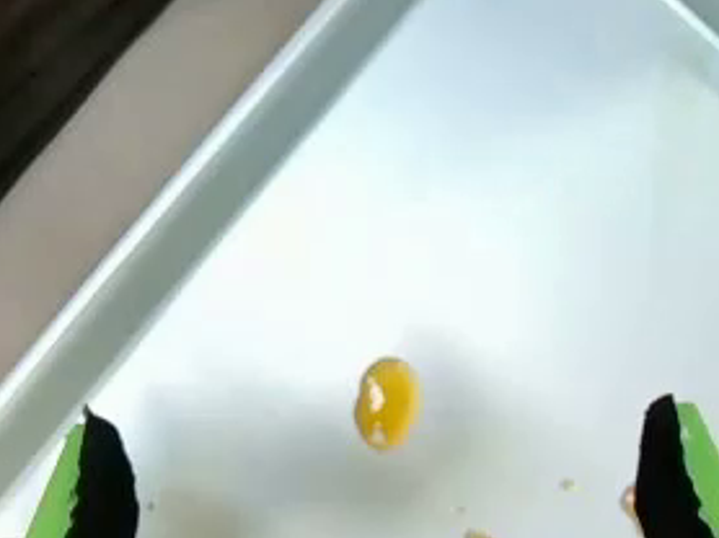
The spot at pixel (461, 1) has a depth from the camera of 25.9 cm.
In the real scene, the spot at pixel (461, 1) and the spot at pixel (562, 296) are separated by 8.8 cm, point to point.
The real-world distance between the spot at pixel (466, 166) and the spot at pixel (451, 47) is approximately 3.4 cm.
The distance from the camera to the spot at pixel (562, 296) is 26.0 cm.
